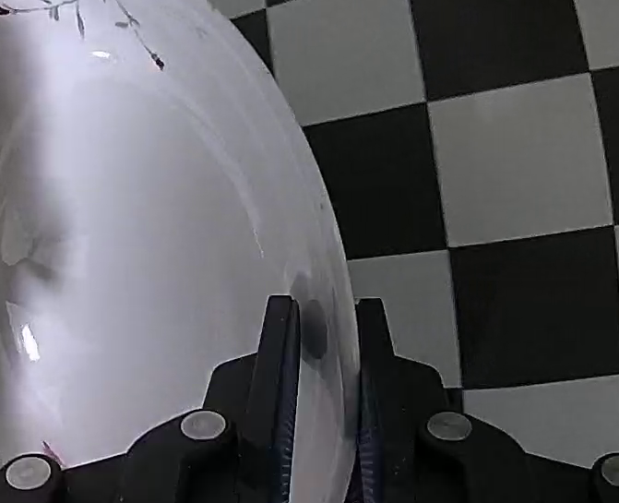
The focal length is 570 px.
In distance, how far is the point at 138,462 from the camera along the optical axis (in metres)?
0.072

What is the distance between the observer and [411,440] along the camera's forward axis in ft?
0.258

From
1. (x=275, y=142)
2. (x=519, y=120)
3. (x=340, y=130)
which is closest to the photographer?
(x=275, y=142)

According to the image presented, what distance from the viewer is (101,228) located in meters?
0.168

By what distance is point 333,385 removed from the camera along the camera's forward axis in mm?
108

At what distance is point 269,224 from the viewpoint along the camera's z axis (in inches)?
5.30

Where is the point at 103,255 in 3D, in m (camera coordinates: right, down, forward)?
(-0.064, 0.002, 0.169)

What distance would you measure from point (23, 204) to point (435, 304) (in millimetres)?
141

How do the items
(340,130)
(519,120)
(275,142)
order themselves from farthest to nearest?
(340,130), (519,120), (275,142)

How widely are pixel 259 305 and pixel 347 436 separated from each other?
4.9 centimetres

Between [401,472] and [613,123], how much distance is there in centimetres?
9.8

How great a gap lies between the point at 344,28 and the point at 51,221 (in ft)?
0.375

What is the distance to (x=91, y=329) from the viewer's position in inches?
6.97

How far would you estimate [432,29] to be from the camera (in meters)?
0.137

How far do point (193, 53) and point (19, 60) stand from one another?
0.249ft

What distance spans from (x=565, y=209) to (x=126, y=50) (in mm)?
123

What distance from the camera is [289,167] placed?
0.108 meters

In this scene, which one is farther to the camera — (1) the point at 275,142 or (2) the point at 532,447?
(2) the point at 532,447

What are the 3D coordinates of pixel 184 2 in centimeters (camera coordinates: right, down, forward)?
(-2.7, -5.2, 11.0)

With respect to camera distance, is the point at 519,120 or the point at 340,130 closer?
the point at 519,120

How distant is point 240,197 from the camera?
0.141 meters

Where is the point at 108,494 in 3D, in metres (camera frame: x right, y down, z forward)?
(-0.028, 0.035, 0.071)
